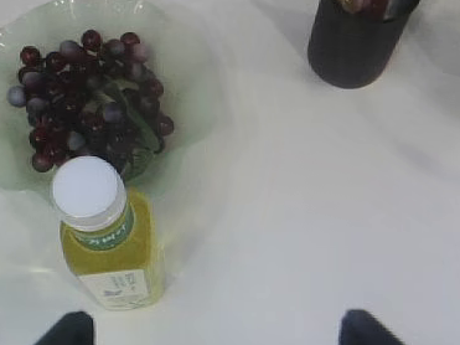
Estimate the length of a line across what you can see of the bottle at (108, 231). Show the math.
Physical size ≈ 6.1 cm
Edges: (61, 243), (151, 222)
Size in the image = √((151 - 61)² + (243 - 222)²) = 92 px
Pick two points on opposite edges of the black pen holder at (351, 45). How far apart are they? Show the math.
Physical size ≈ 7.4 cm
Edges: (318, 11), (400, 32)
Size in the image = √((400 - 318)² + (32 - 11)²) = 85 px
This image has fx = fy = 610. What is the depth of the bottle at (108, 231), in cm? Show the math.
Distance = focal length × physical size / size in the image = 610 × 6.1 / 92 = 40.4 cm
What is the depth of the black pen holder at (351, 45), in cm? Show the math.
Distance = focal length × physical size / size in the image = 610 × 7.4 / 85 = 53.1 cm
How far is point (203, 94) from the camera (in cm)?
55.1
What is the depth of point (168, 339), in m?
0.511
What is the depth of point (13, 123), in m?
0.558
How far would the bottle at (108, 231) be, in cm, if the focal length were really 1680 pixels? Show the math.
Distance = focal length × physical size / size in the image = 1680 × 6.1 / 92 = 111.4 cm
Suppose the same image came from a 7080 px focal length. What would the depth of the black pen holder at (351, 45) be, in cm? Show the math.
Distance = focal length × physical size / size in the image = 7080 × 7.4 / 85 = 616.4 cm
